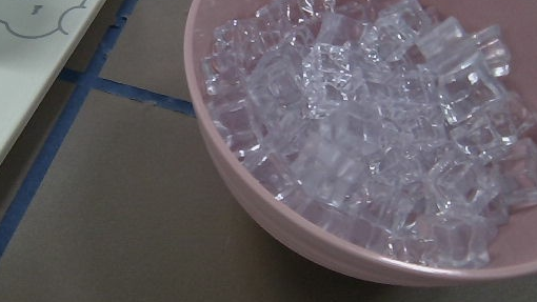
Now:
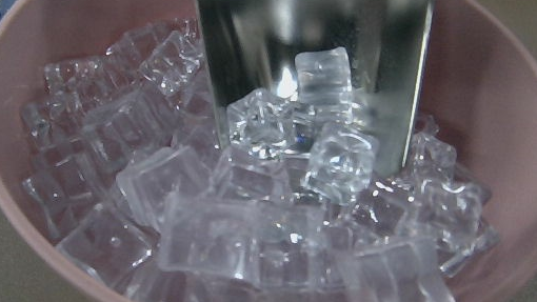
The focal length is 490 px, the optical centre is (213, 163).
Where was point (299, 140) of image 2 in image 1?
moved
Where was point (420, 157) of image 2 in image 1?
moved
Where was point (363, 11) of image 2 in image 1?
moved
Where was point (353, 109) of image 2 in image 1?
moved
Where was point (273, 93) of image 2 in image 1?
moved
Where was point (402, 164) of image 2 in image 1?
moved
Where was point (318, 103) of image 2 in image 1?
moved
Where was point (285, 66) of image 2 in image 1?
moved
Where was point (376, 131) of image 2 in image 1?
moved
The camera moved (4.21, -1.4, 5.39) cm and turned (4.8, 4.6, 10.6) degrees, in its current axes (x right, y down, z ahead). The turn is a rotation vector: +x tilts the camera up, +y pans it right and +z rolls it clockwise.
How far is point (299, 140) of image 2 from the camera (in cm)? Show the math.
In image 1: it moved, so can't triangulate
Estimated depth ≈ 18.9 cm
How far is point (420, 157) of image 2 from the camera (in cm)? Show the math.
In image 1: it moved, so can't triangulate
Estimated depth ≈ 20.2 cm
